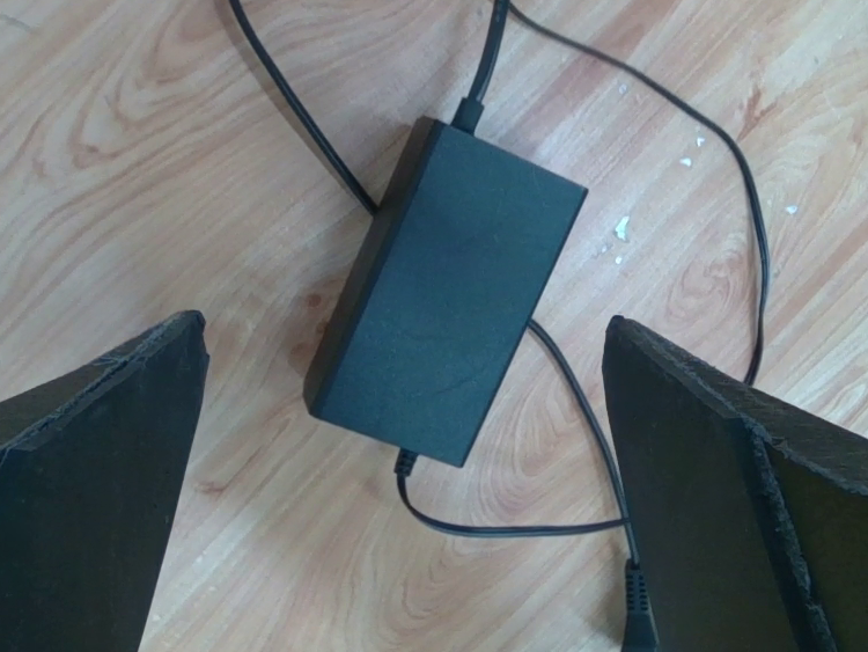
Lining my fingers up with the black adapter brick located at (456, 259) takes a sideways move of 1.6 cm right.
The approach depth from the fingertips to the black adapter brick located at (456, 259) is about 7.1 cm.
